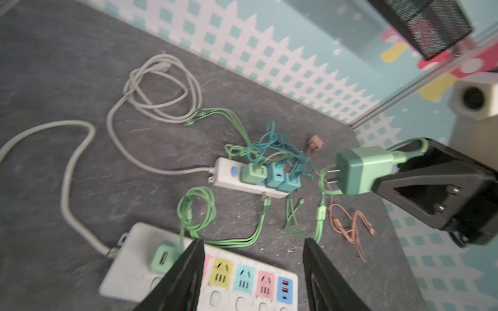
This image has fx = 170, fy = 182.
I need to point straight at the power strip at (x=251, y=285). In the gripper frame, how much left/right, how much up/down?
Right by 0.1 cm, down by 22.7 cm.
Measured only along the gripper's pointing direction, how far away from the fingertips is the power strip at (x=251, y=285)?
Approx. 10.1 cm.
